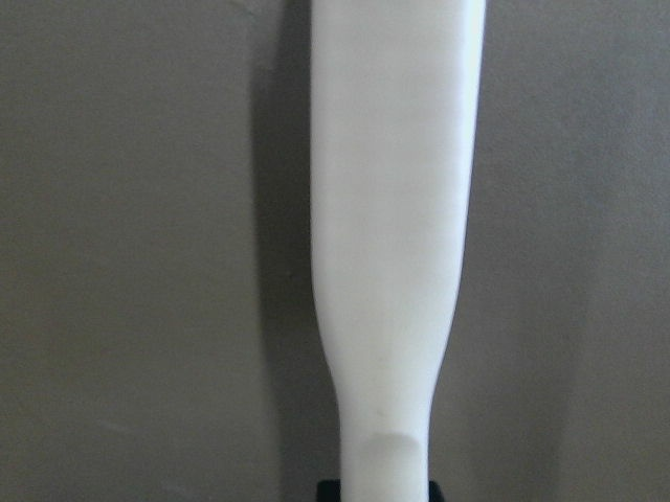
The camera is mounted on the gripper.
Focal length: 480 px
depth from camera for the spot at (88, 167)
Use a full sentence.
The z-distance from the camera to the spot at (88, 167) is 16.9 centimeters.
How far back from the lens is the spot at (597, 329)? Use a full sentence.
The distance between the lens and the spot at (597, 329) is 18.5 centimeters.
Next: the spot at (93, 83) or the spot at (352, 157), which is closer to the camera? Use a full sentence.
From the camera's viewpoint, the closer of the spot at (93, 83) and the spot at (352, 157) is the spot at (352, 157).
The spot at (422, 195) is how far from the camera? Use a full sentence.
The spot at (422, 195) has a depth from the camera of 13.9 centimeters.
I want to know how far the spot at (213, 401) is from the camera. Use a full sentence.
The depth of the spot at (213, 401) is 18.1 centimeters.
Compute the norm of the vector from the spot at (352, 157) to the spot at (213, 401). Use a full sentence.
In the real scene, the spot at (352, 157) and the spot at (213, 401) are separated by 10.6 centimeters, point to point.
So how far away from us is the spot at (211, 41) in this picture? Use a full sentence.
From the lens, the spot at (211, 41) is about 16.6 centimeters away.
